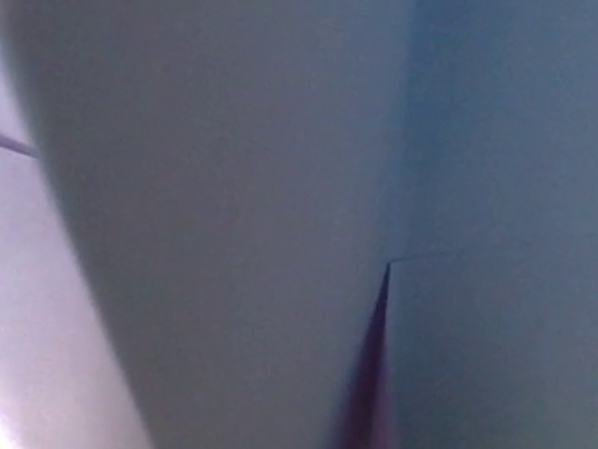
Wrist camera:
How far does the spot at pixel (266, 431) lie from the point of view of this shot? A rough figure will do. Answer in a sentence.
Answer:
It's 70 mm away.
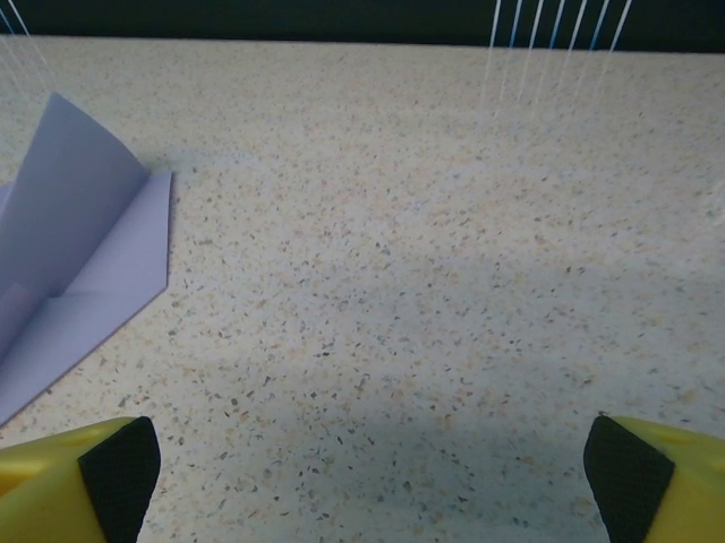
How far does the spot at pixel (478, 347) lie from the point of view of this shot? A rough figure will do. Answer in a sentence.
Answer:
It's 199 mm away.
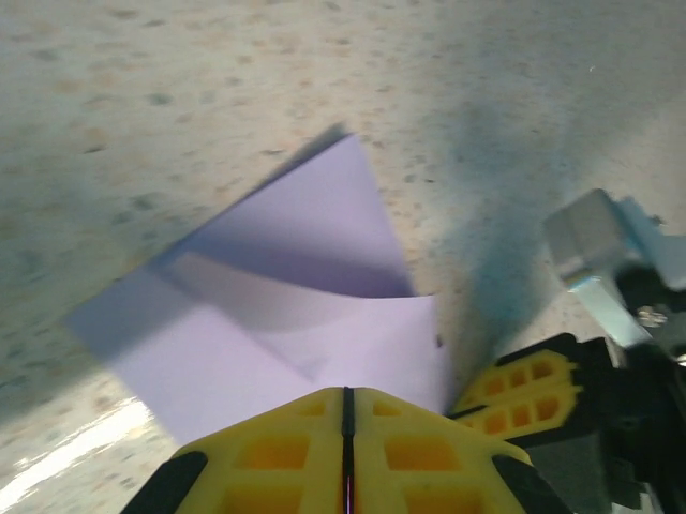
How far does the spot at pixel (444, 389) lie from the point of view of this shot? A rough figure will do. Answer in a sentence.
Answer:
It's 196 mm away.
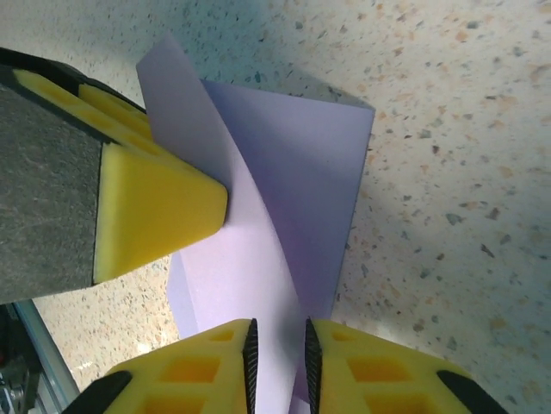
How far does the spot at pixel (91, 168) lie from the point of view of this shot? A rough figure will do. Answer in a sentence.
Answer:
It's 75 mm away.
